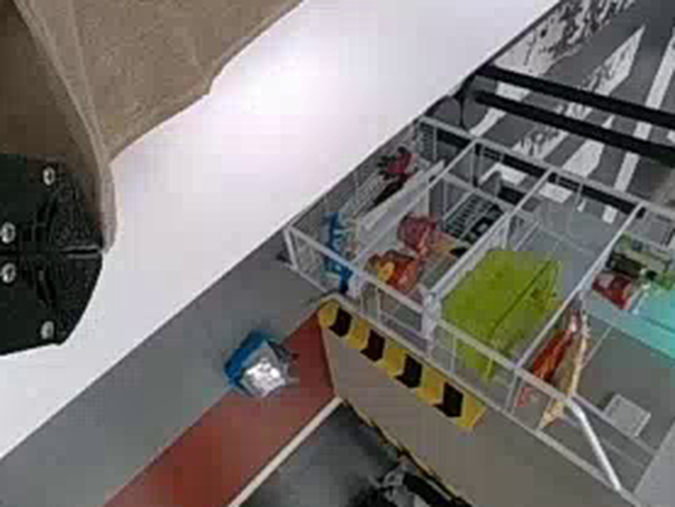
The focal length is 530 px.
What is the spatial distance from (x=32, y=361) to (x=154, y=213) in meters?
0.156

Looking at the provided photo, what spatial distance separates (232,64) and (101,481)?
1.873 meters

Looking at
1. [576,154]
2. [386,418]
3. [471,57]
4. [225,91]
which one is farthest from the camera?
[576,154]

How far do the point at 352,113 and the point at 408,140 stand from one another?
1.591m

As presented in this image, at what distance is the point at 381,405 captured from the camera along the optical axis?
261.6cm

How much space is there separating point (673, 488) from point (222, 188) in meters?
1.462

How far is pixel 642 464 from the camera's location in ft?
6.201

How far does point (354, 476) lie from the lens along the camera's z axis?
393.5 cm

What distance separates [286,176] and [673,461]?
141.1 cm

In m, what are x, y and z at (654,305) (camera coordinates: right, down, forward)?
(1.235, 0.206, 2.222)

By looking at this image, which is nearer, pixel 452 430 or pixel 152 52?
pixel 152 52

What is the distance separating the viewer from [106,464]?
1799mm

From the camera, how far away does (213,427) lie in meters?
2.243

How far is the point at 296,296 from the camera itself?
7.331 ft

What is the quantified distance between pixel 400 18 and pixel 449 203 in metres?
2.004

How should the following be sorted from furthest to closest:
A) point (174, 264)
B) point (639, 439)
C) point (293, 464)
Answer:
point (293, 464)
point (639, 439)
point (174, 264)

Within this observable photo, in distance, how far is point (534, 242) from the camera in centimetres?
211.9

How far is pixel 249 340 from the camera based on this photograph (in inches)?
82.39

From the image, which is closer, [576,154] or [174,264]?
[174,264]

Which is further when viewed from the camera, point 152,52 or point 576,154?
point 576,154

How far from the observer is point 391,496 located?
4.947m

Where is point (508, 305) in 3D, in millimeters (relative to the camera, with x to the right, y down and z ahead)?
(456, 142, 1496)

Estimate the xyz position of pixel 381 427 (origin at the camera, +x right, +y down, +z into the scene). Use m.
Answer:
(0.220, 0.914, 2.823)
